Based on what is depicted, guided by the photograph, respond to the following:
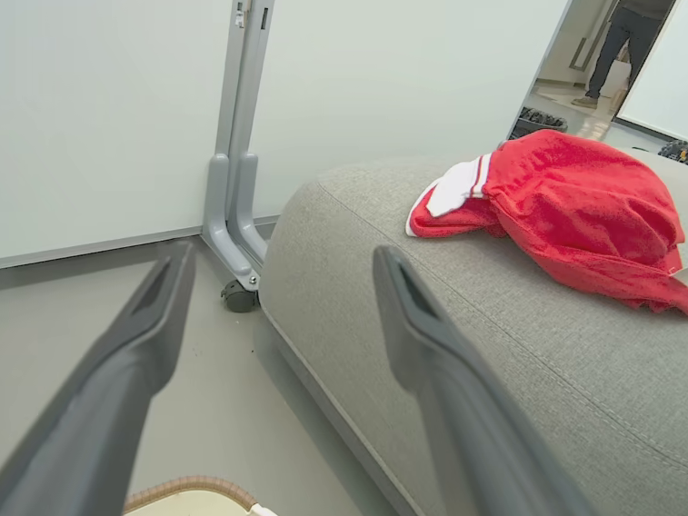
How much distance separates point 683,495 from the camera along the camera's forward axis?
344 mm

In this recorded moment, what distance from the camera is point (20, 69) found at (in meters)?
0.52

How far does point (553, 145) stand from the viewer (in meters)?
0.47

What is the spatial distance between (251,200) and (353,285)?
46.7 centimetres

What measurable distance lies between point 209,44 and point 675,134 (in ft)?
13.64

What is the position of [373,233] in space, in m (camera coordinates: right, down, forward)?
(0.033, -0.028, 0.515)

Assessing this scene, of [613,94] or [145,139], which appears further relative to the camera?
[613,94]

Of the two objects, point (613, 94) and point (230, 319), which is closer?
point (230, 319)

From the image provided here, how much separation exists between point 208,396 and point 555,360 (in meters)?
0.47

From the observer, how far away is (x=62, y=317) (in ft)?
2.23

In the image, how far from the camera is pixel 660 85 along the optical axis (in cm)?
377.5

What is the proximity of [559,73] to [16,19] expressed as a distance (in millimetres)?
4909

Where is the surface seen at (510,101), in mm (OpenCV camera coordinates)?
(492, -470, 1388)

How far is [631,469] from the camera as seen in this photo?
1.167 ft

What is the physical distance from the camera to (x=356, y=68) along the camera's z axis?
36.25 inches

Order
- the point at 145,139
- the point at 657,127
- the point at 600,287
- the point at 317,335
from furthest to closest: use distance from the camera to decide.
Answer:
the point at 657,127 → the point at 145,139 → the point at 317,335 → the point at 600,287

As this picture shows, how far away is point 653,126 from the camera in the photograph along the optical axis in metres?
3.85

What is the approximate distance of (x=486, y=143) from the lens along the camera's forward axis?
56.27 inches

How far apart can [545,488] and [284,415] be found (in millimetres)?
653

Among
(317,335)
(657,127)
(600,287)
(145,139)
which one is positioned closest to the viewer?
(600,287)

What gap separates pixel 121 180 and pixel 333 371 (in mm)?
476

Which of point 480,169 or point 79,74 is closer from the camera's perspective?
point 480,169

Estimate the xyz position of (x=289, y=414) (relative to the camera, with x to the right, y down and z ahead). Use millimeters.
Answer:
(-82, 236, 677)
